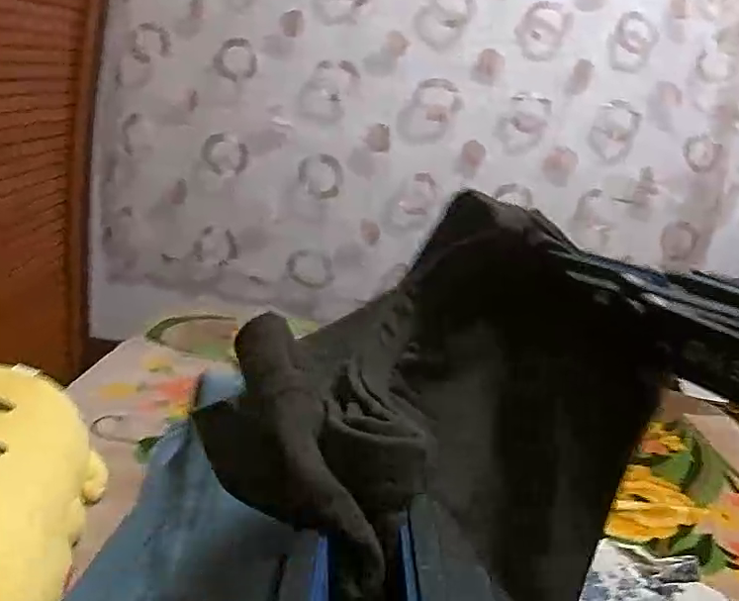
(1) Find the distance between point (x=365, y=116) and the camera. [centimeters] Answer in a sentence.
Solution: Point (x=365, y=116) appears at a camera distance of 185.9 cm.
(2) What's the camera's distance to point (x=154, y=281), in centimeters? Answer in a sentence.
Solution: Relative to the camera, point (x=154, y=281) sits at a depth of 202.5 cm.
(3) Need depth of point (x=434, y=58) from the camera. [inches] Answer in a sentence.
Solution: Along the camera's viewing axis, point (x=434, y=58) is 71.0 in out.
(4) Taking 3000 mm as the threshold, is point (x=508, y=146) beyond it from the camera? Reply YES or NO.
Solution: NO
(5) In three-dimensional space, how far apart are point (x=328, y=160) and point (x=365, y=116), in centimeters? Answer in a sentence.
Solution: The estimated distance from point (x=365, y=116) to point (x=328, y=160) is 18.2 cm.
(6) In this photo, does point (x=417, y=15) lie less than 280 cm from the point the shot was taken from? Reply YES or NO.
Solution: YES
